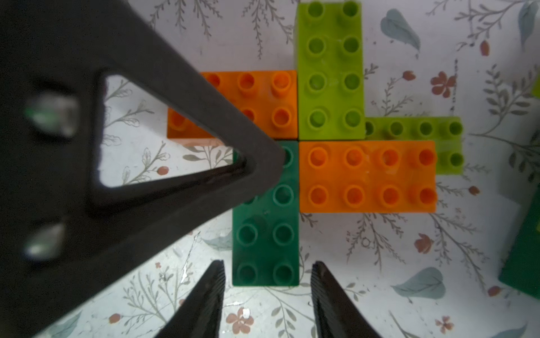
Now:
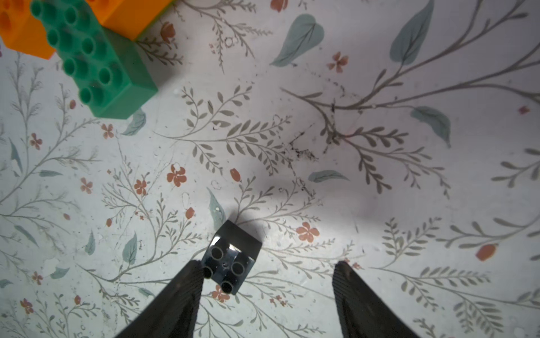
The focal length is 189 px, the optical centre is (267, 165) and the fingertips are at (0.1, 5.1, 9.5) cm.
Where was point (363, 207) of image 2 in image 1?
out of view
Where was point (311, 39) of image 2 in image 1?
[433, 291]
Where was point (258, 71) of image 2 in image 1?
[378, 284]
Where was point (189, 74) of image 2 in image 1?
[314, 240]
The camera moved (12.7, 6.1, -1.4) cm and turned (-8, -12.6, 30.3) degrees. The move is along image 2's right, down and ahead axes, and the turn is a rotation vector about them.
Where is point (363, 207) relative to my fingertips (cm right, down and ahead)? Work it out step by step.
Match in image 1: out of view, so can't triangulate
Estimated depth: about 12.3 cm
Right of the camera = (x - centre x) * depth / focal length = (363 - 267) * 12.3 / 189 = 6.2 cm
Down from the camera = (y - centre y) * depth / focal length = (207 - 165) * 12.3 / 189 = 2.7 cm
From the fingertips = (right, down, depth) - fingertips = (6.2, 2.7, 12.3) - (0.1, 5.1, 9.5) = (6.1, -2.4, 2.8) cm
Would the fingertips close on that exact spot? no
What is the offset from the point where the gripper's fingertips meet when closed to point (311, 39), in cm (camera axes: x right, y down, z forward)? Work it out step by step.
Match in image 1: (433, 291)
Lens distortion: small
Without the rotation = (433, 291) rotated by (8, 12.6, -30.3) degrees = (562, 155)
Parallax in x = 562 - 311 = 251 px
Pixels from centre = 562 - 267 = 295 px
Depth = (focal length * move right - pixels from centre * move ahead) / parallax = (189 * 12.7 - 295 * (-1.4)) / 251 = (2400.3 - (-413)) / 251 = 2813.3 / 251 = 11.2 cm
Right of the camera: about 2.6 cm
Down from the camera: about -7.0 cm
From the fingertips = (right, down, depth) - fingertips = (2.6, -7.0, 11.2) - (0.1, 5.1, 9.5) = (2.5, -12.1, 1.7) cm
Would the fingertips close on that exact spot? no
